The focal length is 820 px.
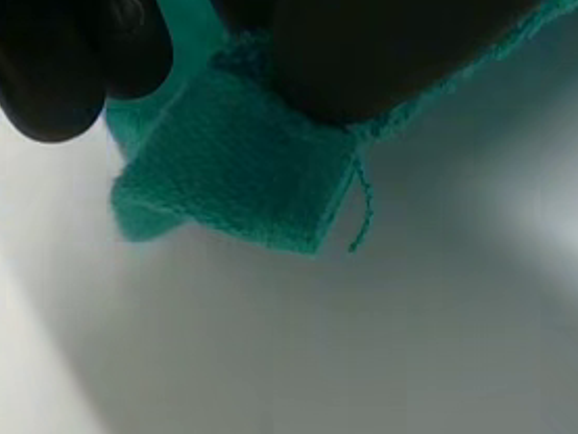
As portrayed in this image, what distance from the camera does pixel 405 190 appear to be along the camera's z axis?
0.182 meters

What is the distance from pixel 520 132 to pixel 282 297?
2.34 inches

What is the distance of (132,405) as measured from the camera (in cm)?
17.9

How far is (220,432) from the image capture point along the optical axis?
165 mm

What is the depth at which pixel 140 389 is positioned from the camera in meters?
0.181

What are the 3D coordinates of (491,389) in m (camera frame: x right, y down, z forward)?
(0.033, 0.029, 0.148)

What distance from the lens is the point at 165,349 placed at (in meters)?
0.185

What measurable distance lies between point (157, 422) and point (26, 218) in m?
0.095

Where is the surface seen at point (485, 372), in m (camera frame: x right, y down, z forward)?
(0.033, 0.026, 0.150)

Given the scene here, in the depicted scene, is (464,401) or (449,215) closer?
(464,401)

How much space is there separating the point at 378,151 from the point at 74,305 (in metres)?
0.085

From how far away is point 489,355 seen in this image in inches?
5.97

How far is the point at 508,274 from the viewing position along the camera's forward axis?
15.9 centimetres

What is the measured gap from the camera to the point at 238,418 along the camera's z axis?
0.165 m

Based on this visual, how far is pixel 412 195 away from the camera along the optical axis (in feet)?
0.591

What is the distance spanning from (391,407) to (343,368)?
13 mm

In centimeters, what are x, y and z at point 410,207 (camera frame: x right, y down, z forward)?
(2.5, -0.2, 17.8)

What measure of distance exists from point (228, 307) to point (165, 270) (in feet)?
0.078

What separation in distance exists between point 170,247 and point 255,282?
0.030m
